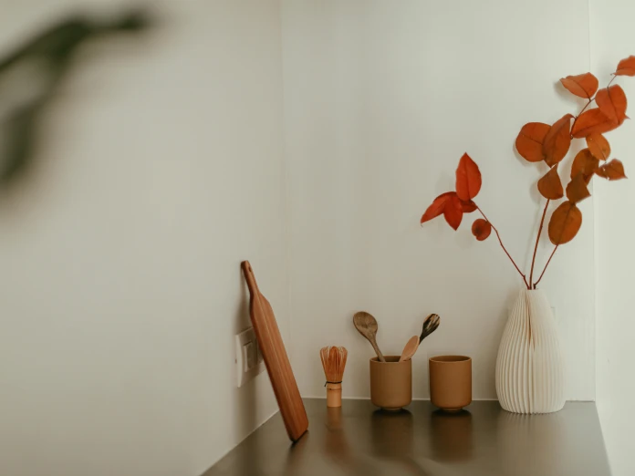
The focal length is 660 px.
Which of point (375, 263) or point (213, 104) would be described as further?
point (375, 263)

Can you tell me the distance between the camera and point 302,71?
157cm

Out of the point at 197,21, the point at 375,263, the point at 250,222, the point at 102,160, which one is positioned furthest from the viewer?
the point at 375,263

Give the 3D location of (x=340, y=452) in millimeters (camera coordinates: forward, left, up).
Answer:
(1149, -41, -377)

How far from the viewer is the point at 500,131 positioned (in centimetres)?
149

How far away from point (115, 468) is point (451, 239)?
0.96 m

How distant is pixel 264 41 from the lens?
142 cm

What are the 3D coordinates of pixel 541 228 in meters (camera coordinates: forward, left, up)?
(1.44, -0.49, 0.02)

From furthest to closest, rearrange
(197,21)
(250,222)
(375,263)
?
(375,263) → (250,222) → (197,21)

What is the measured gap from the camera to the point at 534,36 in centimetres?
147

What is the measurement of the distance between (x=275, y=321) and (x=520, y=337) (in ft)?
1.67

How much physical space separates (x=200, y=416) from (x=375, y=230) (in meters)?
0.69

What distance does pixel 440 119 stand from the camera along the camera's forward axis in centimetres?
152

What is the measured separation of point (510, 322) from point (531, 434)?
25cm

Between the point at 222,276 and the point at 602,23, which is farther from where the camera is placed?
the point at 602,23

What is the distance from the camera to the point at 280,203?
153cm

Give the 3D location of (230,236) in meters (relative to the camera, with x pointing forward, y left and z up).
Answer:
(1.17, 0.16, 0.00)

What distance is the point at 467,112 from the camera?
1505 mm

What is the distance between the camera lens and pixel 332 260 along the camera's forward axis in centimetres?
156

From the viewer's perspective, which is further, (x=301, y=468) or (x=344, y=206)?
(x=344, y=206)

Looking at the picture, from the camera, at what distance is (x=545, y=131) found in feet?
4.65

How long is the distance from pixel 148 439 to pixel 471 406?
0.84 m

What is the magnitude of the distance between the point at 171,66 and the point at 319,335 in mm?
816
